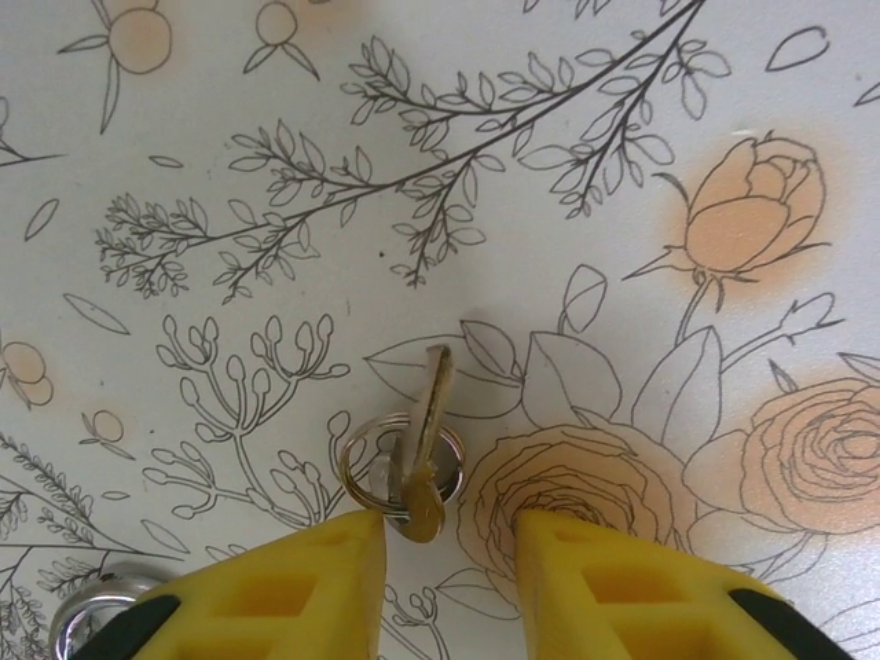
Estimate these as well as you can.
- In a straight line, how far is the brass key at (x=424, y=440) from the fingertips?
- 0.018 m
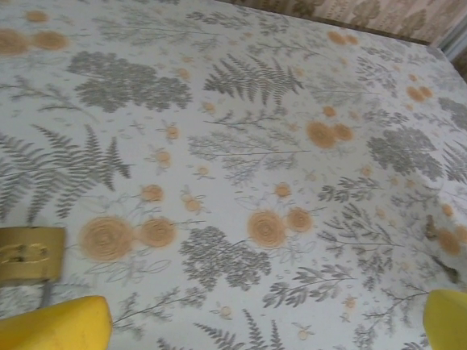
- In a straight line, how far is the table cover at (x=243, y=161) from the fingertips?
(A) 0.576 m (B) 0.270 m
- (B)
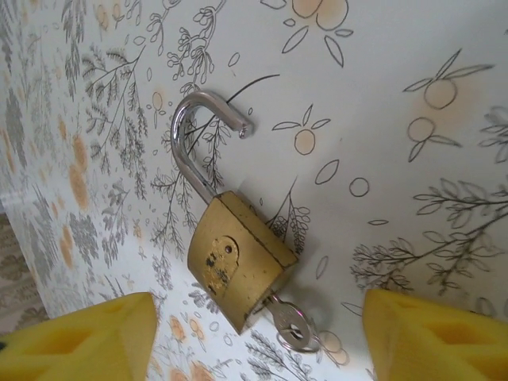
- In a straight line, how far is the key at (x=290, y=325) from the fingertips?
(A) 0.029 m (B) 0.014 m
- (A)
